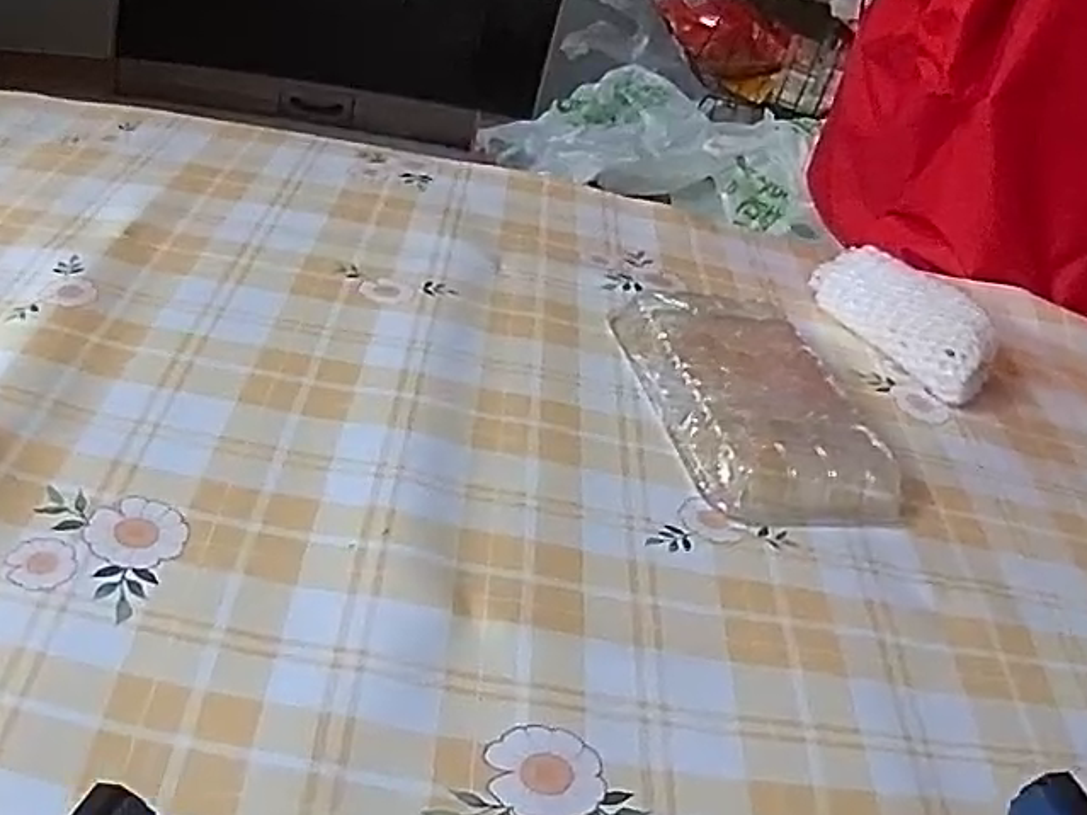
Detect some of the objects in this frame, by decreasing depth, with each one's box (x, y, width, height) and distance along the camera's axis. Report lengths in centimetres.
1. white crocheted item: [810, 247, 185, 158]; 60.1 cm
2. clear plastic package: [611, 294, 291, 233]; 48.6 cm

